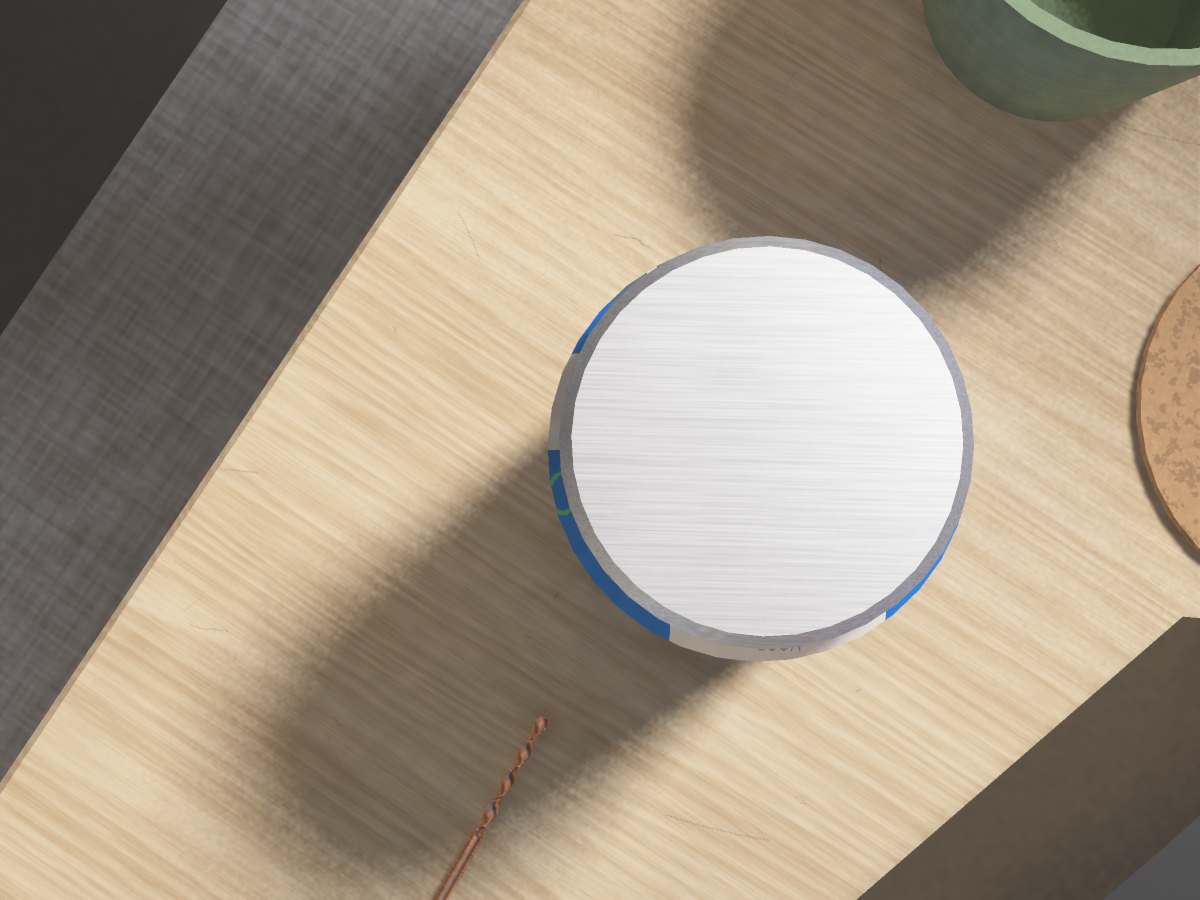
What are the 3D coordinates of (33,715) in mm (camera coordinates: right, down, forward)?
(-374, 175, 1192)

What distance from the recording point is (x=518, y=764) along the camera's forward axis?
1.319ft

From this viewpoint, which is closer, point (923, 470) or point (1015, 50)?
point (923, 470)

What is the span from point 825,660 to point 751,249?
154 millimetres

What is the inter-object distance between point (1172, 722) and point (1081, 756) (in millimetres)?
31

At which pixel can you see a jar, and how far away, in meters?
(761, 448), 0.272 meters

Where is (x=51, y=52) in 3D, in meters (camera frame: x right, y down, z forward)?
(-0.315, -0.228, 1.037)

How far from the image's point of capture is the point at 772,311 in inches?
10.77

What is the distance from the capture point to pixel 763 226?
412mm

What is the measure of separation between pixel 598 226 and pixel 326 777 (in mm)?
139

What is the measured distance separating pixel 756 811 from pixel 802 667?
0.110ft

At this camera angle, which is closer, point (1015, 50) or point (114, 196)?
point (1015, 50)

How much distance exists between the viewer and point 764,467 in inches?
10.71

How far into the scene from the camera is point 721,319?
27.4 cm

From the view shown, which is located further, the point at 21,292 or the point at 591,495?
the point at 21,292

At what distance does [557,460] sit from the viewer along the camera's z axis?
0.291m

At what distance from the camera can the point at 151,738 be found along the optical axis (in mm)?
408

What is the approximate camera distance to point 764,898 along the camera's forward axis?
402 mm
